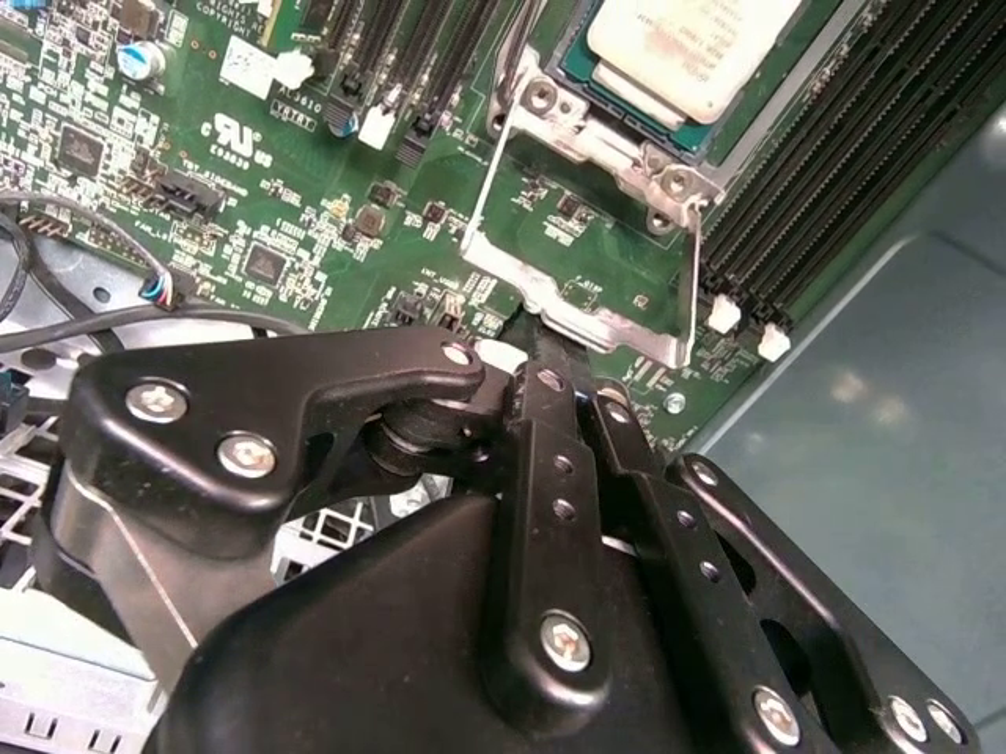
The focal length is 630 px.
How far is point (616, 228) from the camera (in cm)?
19.2
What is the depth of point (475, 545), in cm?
7.8
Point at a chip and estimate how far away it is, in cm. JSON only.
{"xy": [82, 150], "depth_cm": 17.7}
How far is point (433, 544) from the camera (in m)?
0.07
